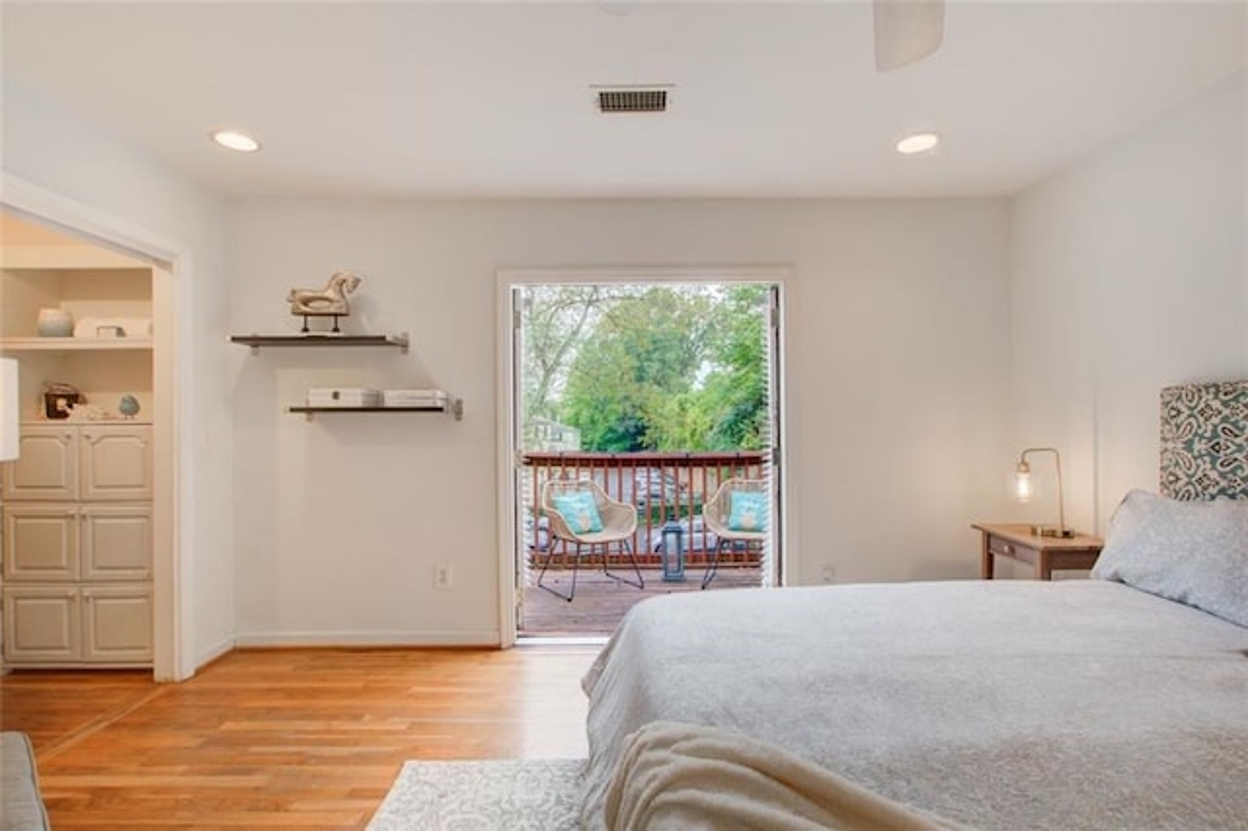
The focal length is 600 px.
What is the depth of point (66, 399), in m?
3.160
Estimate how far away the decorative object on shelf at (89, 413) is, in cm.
316.8
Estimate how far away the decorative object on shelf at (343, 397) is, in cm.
309.6
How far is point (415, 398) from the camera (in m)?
3.139
